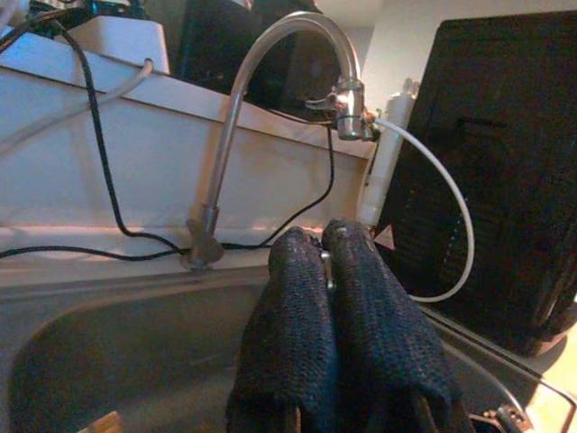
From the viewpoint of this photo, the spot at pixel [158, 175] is 48 cm away.
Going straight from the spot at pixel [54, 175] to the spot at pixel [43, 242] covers 8 cm.
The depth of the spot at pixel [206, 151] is 51 cm.
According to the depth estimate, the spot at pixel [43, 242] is 41 cm from the camera.
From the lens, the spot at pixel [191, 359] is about 49 cm away.
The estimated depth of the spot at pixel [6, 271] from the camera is 38 cm.
